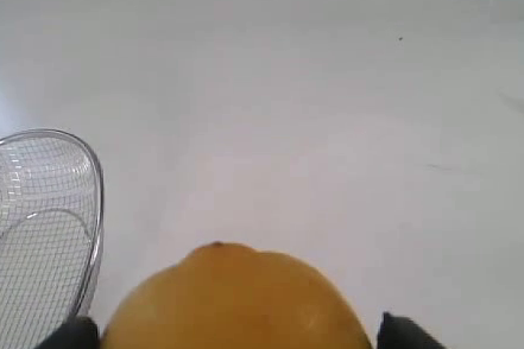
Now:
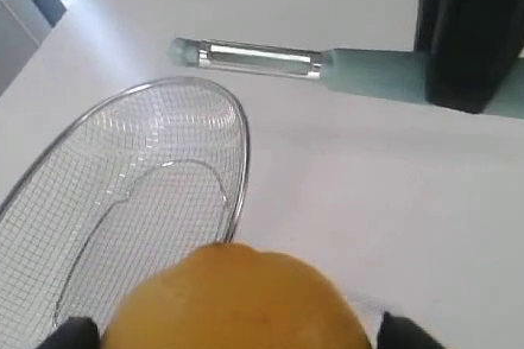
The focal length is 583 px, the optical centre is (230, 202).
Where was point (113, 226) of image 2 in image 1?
out of view
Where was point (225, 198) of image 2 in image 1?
[90, 242]
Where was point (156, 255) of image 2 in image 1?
[26, 306]
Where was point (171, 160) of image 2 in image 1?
[35, 211]
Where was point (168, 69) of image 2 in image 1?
[29, 121]
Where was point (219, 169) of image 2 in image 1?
[82, 214]
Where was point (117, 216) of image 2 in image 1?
out of view
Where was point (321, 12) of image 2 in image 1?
[170, 58]
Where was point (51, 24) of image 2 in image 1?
out of view
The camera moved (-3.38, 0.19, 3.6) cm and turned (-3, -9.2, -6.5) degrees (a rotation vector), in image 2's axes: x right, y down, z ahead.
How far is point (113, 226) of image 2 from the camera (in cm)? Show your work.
Match in image 1: out of view, so can't triangulate
Depth ≈ 49.0 cm
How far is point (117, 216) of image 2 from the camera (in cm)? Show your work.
Match in image 1: out of view, so can't triangulate
Depth ≈ 49.5 cm
